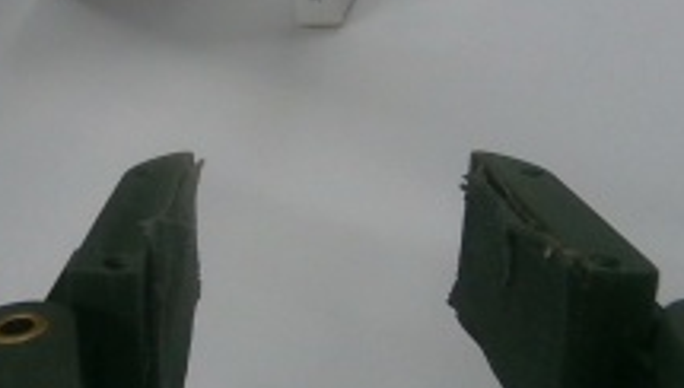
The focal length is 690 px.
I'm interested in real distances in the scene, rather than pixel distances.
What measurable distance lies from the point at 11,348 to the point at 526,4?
215 millimetres

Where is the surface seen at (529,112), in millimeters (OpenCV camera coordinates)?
(54, -24, 207)

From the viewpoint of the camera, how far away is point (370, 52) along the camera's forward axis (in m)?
0.235

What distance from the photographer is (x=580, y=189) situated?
18.7 cm

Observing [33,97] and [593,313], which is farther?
[33,97]

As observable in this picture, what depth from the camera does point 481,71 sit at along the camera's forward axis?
0.726 ft

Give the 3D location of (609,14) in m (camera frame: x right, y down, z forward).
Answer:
(0.086, -0.058, 0.231)

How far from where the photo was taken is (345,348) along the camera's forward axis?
167mm

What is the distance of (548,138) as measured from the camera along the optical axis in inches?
7.88

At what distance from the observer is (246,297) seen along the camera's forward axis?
0.589 ft

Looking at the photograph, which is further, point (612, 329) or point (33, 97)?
point (33, 97)

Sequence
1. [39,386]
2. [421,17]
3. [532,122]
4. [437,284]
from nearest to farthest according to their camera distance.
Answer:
1. [39,386]
2. [437,284]
3. [532,122]
4. [421,17]

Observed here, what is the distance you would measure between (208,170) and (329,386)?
8.1 cm

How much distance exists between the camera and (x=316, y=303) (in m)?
0.175

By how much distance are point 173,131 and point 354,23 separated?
76 millimetres

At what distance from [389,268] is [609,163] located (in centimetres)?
6.6

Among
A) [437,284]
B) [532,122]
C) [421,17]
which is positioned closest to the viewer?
[437,284]

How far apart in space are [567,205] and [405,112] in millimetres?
131

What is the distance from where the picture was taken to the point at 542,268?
0.260 feet

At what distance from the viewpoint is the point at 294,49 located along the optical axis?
0.793 feet

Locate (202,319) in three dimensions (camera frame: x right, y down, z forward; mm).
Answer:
(-36, 32, 177)

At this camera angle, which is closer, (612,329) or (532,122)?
(612,329)

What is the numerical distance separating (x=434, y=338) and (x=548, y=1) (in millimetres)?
132
